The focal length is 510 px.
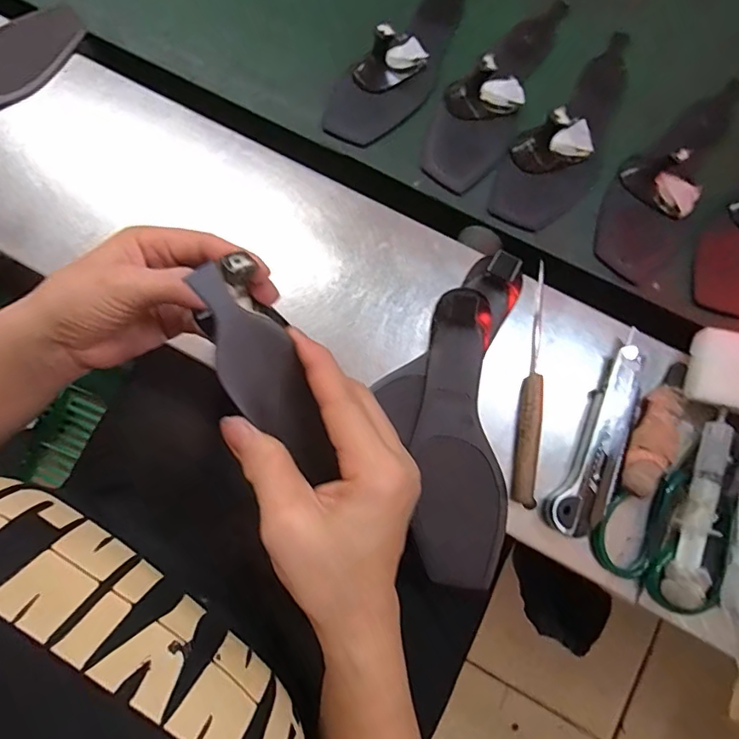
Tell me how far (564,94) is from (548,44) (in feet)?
0.195

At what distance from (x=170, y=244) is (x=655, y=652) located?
133.0 cm

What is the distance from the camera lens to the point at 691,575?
1.165ft

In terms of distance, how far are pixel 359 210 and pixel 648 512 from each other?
34.2 centimetres

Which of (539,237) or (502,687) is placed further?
(502,687)

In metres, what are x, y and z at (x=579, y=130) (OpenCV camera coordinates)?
(0.194, -0.221, 0.468)

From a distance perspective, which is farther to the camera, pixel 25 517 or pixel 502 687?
pixel 502 687

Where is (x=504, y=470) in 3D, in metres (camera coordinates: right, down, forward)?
(0.106, 0.079, 0.398)

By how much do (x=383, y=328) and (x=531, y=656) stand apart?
3.334ft

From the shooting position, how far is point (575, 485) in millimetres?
379

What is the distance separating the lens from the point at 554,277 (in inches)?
17.13

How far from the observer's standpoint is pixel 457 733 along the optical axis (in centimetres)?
109.4

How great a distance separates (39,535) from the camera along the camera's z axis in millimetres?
229

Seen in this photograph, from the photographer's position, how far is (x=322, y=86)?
1.655 ft

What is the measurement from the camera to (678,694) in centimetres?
110.4

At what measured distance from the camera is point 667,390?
1.320 feet

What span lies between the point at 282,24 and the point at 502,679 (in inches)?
49.25

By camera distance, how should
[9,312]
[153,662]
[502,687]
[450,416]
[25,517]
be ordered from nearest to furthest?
[153,662]
[25,517]
[9,312]
[450,416]
[502,687]

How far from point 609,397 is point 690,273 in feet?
0.513

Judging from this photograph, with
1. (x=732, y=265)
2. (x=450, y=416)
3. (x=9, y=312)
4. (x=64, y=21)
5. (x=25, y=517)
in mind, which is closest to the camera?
(x=25, y=517)

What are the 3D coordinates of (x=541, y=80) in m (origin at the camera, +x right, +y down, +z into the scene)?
(0.168, -0.282, 0.495)

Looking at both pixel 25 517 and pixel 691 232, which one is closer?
pixel 25 517

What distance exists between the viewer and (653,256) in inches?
17.74
